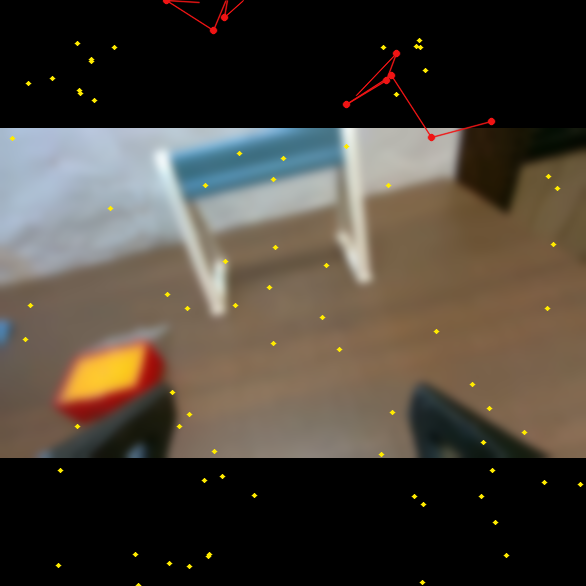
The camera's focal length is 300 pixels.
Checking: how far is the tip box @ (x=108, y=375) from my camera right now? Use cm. Around 43.9 cm.
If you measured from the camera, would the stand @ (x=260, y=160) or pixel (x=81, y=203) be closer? The stand @ (x=260, y=160).
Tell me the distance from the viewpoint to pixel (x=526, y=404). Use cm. Around 36.5 cm.
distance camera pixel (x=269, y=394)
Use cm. Around 43.5 cm.
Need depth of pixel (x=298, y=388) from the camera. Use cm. Around 43.4 cm.
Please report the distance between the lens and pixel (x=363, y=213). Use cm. Around 48.5 cm.
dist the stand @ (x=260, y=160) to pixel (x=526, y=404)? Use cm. Around 48.2 cm.
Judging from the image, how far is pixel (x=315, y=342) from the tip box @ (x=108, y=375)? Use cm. Around 31.5 cm.
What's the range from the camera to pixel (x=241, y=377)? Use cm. Around 46.4 cm.
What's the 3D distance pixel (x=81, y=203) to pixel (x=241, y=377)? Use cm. Around 59.5 cm.
